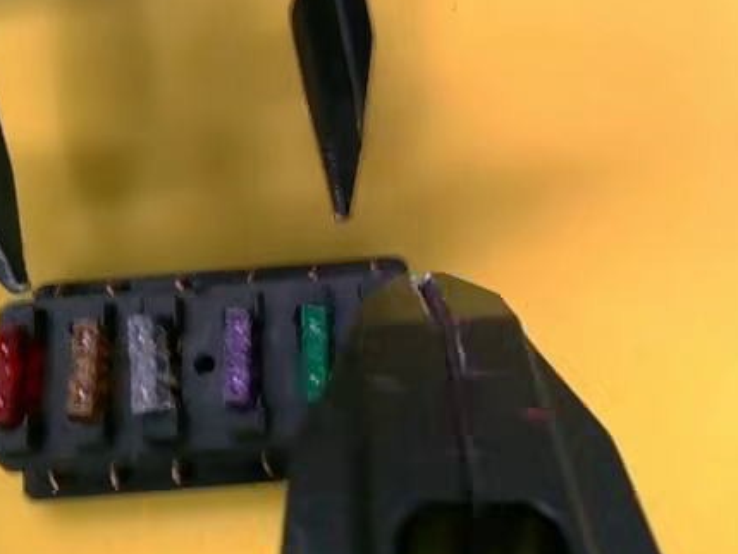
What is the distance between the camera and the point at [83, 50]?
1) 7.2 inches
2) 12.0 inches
1)
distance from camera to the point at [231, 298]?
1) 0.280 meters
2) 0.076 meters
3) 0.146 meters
3)
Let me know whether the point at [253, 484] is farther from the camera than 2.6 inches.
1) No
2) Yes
2)
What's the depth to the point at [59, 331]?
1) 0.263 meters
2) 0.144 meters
2)
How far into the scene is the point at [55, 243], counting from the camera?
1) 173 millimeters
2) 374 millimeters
1)
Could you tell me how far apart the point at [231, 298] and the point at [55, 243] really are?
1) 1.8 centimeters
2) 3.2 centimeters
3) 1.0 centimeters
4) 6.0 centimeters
4)
